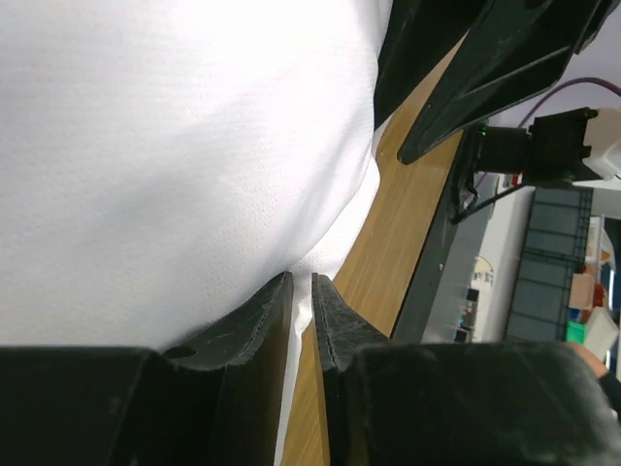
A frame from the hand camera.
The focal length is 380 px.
How much more depth does point (189, 332) have than point (63, 138)?
A. 1.6 in B. 3.4 in
A. 1.6 in
How much more depth does point (500, 165) have than point (238, 49)?
A. 8.6 in B. 26.1 in C. 4.9 in D. 15.0 in
D. 15.0 in
How much more depth does point (505, 293) have than point (433, 301)?
A. 36.5 in B. 72.3 in C. 9.3 in D. 18.4 in
B. 72.3 in
Does point (465, 205) lie beyond 9.8 in of the camera?
A. Yes B. No
A. Yes
how far point (500, 165) from point (63, 138)
A. 11.0 in B. 68.5 in C. 20.2 in D. 37.2 in
C. 20.2 in
